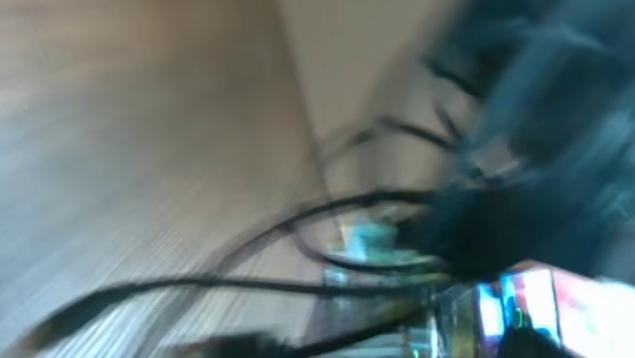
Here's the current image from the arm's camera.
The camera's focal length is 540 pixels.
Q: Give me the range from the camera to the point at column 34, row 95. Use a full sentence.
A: Along the camera's viewing axis, the point at column 34, row 95 is 28.9 cm out.
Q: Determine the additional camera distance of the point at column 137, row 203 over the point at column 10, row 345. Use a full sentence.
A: The depth gap between the point at column 10, row 345 and the farther point at column 137, row 203 is 12.1 cm.
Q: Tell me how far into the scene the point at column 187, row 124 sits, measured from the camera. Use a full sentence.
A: Looking through the camera, the point at column 187, row 124 is about 46.5 cm away.
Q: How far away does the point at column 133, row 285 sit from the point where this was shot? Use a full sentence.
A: The point at column 133, row 285 lies at roughly 36.4 cm from the camera.
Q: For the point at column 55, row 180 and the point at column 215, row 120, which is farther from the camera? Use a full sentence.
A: Comparing the point at column 55, row 180 with the point at column 215, row 120, the object at greater depth is the point at column 215, row 120.
